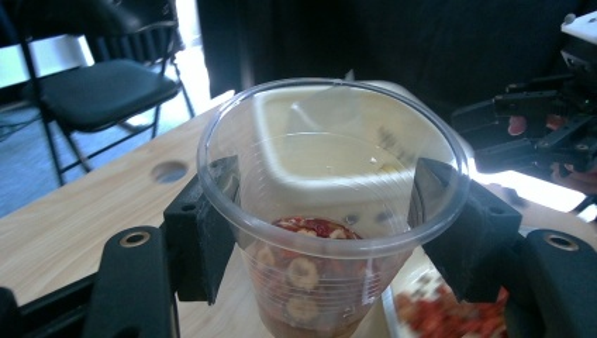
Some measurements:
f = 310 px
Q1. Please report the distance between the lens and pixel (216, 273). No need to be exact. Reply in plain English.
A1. Pixel (216, 273) sits 8 centimeters from the camera.

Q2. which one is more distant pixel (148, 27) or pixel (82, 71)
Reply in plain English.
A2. In this photo, of pixel (148, 27) and pixel (82, 71), the more distant one is pixel (82, 71).

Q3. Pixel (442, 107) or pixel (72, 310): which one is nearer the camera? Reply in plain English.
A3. Of pixel (442, 107) and pixel (72, 310), the one in front from the camera's view is pixel (72, 310).

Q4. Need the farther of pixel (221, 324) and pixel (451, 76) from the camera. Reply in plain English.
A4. Of pixel (221, 324) and pixel (451, 76), the one with the larger depth is pixel (451, 76).

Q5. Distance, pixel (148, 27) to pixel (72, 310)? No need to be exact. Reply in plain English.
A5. The estimated distance from pixel (72, 310) to pixel (148, 27) is 98 centimeters.

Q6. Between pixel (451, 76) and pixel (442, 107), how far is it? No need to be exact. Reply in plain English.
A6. The actual distance between pixel (442, 107) and pixel (451, 76) is close to 12 centimeters.

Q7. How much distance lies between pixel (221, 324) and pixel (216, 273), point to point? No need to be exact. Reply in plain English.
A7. The direct distance between pixel (221, 324) and pixel (216, 273) works out to 22 centimeters.

